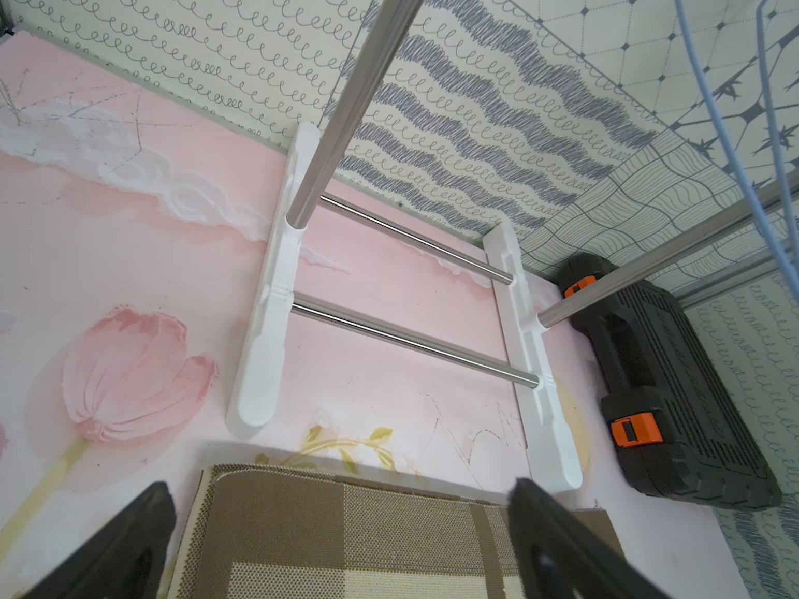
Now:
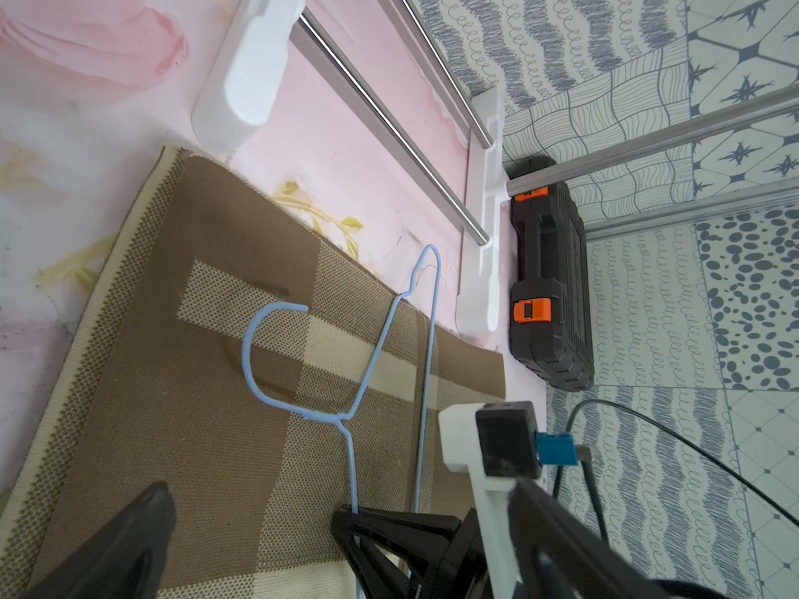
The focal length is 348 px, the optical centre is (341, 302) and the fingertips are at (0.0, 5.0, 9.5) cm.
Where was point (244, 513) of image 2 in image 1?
out of view
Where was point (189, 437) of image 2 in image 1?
out of view
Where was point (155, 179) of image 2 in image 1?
[198, 501]
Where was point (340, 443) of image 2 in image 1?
out of view
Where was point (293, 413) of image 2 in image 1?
out of view
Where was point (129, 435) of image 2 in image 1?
out of view
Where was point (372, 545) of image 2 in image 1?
out of view
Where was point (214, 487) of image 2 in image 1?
out of view
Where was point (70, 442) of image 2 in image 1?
out of view
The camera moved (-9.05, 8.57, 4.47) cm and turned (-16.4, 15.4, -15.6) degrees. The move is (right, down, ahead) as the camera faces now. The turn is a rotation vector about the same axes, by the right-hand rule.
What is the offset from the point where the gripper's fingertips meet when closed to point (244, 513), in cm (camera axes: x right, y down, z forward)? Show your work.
In image 1: out of view, so can't triangulate
Depth ≈ 19.5 cm
Right of the camera ≈ -5.4 cm
Down from the camera ≈ 11.1 cm
Offset = (right, down, depth) - fingertips = (-5.4, 11.1, 19.5) - (0.0, 5.0, 9.5) = (-5.4, 6.1, 10.0) cm
If I closed now, would that point be between the fingertips? no
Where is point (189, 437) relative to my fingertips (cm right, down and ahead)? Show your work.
In image 1: out of view, so can't triangulate
Depth ≈ 18.0 cm
Right of the camera ≈ -7.9 cm
Down from the camera ≈ 6.6 cm
Offset = (right, down, depth) - fingertips = (-7.9, 6.6, 18.0) - (0.0, 5.0, 9.5) = (-7.9, 1.6, 8.5) cm
If I closed now, would that point be between the fingertips? no
